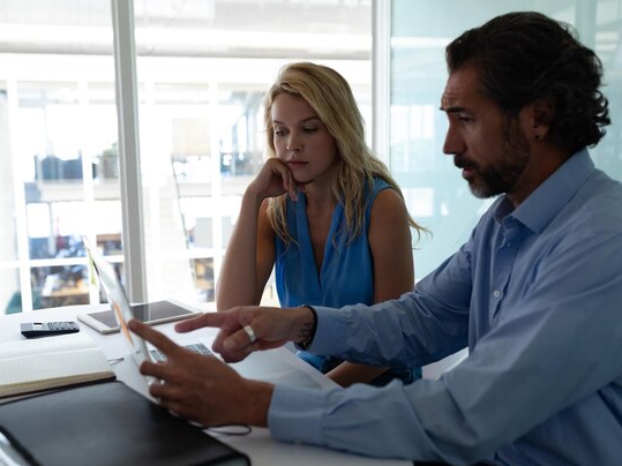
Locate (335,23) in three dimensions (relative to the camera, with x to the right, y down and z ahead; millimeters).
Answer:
(133, -1150, 3457)

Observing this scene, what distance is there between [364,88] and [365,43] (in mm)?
249

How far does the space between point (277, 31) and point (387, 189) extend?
1833mm

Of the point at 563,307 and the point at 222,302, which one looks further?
the point at 222,302

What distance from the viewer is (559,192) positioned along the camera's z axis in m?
1.10

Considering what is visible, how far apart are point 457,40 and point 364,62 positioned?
2.52m

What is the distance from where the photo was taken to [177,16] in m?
3.15

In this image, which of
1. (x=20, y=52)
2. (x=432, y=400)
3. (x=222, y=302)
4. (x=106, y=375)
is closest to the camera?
(x=432, y=400)

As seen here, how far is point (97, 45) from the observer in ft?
10.1

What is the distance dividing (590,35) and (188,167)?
2.02 meters

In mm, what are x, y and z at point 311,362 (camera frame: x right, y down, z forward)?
(0, 365, 1764)

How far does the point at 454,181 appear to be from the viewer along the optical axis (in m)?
2.81

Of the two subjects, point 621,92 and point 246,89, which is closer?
point 621,92

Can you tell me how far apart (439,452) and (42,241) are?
10.1 ft

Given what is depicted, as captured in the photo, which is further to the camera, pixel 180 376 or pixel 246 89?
pixel 246 89

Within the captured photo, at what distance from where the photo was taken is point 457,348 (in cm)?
142

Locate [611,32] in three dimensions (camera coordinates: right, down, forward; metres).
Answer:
(0.92, -0.61, 1.94)

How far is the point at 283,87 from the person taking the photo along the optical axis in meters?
1.88

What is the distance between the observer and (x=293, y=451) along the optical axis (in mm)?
891

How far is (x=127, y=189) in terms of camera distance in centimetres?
299

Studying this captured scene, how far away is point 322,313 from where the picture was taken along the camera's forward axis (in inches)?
50.7

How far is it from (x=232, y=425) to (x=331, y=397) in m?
0.15

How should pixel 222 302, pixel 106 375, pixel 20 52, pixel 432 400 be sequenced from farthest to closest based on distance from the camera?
1. pixel 20 52
2. pixel 222 302
3. pixel 106 375
4. pixel 432 400
